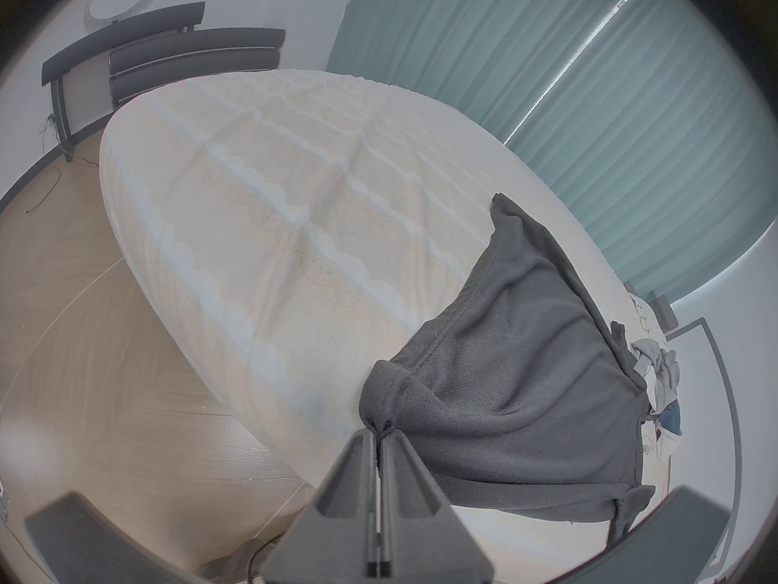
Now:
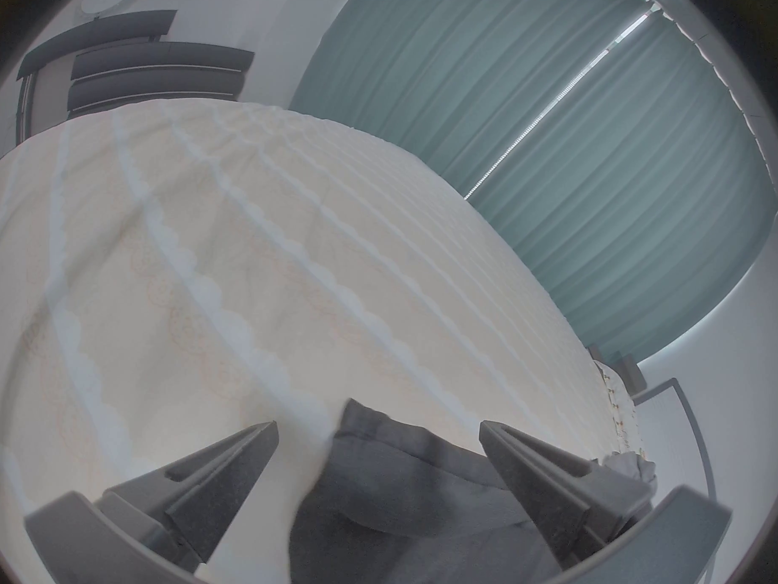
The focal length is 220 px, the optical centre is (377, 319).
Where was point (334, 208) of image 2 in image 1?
[439, 140]
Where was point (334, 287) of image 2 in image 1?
[459, 168]
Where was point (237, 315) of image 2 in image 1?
[435, 166]
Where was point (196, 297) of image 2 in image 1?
[419, 157]
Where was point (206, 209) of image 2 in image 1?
[395, 131]
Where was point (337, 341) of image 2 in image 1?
[468, 183]
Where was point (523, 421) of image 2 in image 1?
hidden
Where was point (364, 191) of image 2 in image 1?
[445, 133]
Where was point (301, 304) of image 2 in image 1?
[452, 169]
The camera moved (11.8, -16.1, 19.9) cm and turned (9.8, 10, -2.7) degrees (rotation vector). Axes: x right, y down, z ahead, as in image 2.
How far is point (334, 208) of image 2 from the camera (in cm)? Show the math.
In image 1: (439, 140)
Lens distortion: too large to triangulate
Estimated depth ≈ 22.3 cm
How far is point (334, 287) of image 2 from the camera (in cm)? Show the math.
In image 1: (459, 168)
Lens distortion: too large to triangulate
Estimated depth ≈ 15.9 cm
